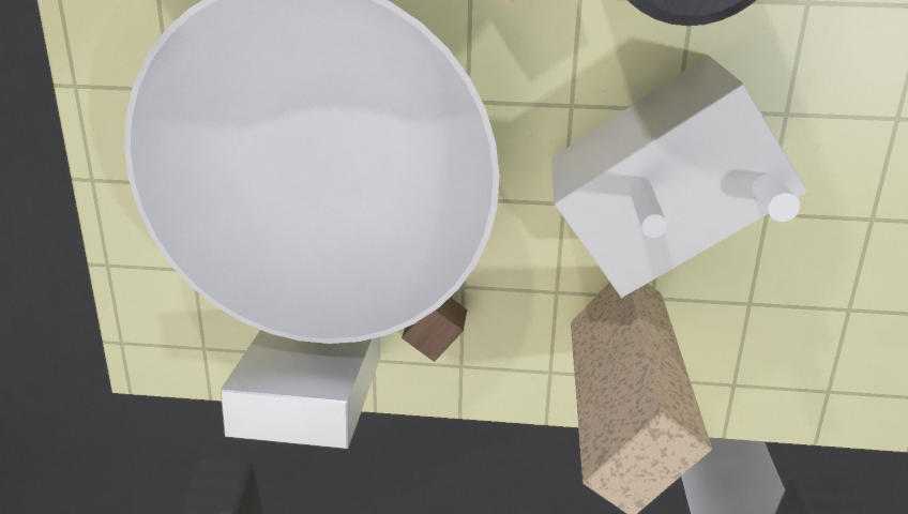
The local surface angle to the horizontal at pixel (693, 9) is 0°.
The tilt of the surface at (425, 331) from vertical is 90°.
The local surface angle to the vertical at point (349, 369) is 0°.
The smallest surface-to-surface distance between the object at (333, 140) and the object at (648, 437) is 7.8 cm.
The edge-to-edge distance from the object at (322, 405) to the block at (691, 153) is 14.1 cm.
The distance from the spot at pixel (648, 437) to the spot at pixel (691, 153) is 12.5 cm.
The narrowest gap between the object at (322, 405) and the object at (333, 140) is 1.2 cm.
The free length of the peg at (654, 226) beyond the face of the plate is 4.8 cm.
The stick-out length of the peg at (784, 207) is 2.6 cm.
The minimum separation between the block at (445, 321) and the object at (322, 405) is 1.7 cm.
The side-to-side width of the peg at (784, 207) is 1.3 cm.
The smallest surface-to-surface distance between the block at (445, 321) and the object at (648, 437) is 6.2 cm.
